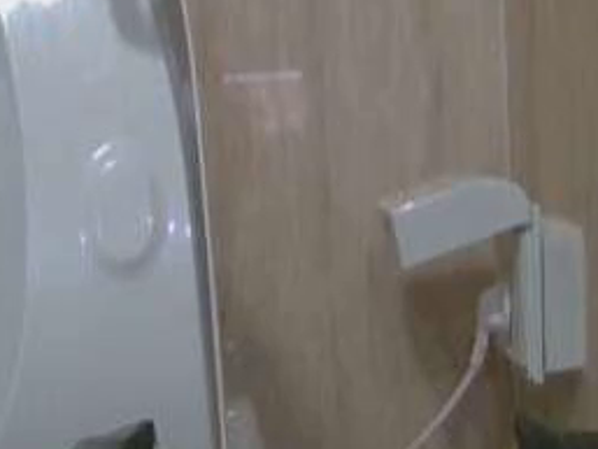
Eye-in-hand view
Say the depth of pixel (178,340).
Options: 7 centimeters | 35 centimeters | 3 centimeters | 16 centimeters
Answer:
35 centimeters
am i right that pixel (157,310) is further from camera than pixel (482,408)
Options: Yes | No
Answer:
No
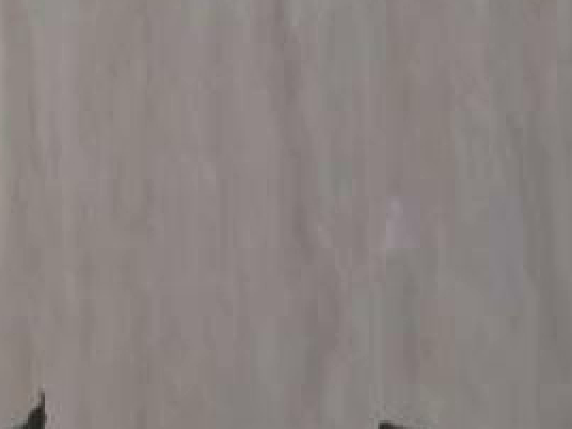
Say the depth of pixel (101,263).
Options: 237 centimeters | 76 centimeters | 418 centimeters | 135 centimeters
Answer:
76 centimeters
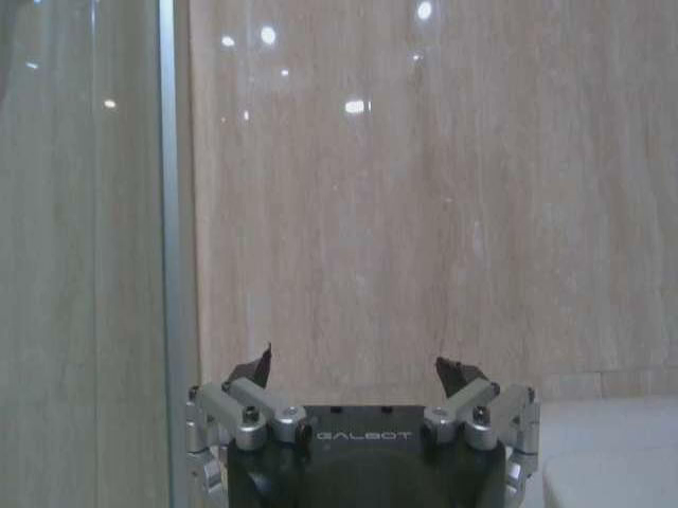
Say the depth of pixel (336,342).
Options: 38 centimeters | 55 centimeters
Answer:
55 centimeters
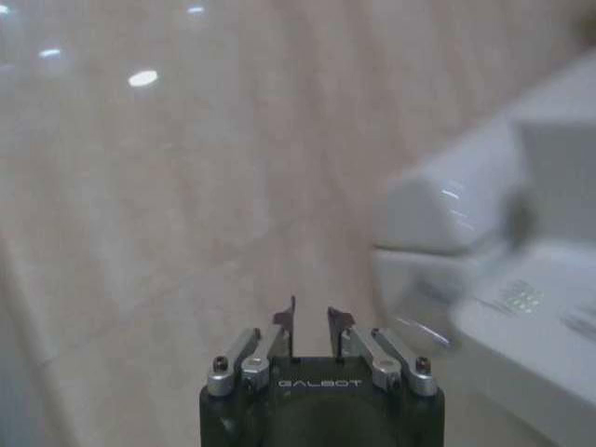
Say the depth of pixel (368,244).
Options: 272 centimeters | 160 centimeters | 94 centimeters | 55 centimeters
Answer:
55 centimeters
